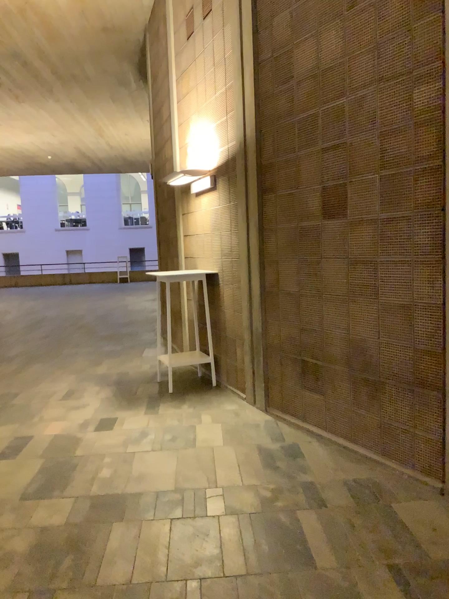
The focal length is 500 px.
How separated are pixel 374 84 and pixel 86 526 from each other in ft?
9.68

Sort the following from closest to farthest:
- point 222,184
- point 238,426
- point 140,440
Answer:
point 140,440, point 238,426, point 222,184

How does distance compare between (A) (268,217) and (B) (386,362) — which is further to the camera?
(A) (268,217)

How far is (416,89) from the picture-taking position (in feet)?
8.90

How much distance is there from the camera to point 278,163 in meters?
3.83

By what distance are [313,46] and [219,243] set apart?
6.48 feet

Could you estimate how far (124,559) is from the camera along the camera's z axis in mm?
2307

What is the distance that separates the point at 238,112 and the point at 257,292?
1.54 meters

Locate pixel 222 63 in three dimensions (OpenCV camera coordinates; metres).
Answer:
(-0.01, -2.12, 4.61)

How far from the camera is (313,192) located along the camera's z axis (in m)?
3.51

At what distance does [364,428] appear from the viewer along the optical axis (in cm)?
325

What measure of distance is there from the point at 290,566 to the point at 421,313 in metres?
1.50

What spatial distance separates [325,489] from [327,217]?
1736 millimetres

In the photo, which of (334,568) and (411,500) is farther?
(411,500)

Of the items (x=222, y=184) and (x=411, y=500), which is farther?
(x=222, y=184)

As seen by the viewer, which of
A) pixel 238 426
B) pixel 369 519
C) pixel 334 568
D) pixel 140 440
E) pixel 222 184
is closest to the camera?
pixel 334 568

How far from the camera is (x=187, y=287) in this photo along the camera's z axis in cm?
489

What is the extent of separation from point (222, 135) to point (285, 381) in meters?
2.32

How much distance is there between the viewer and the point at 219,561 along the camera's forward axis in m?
2.27

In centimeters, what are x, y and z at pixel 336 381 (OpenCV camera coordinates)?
(79, 61, 346)

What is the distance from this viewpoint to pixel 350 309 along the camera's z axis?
10.8ft

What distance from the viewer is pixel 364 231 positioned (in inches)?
123

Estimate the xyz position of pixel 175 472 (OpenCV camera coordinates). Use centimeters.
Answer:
(-30, 113, 314)
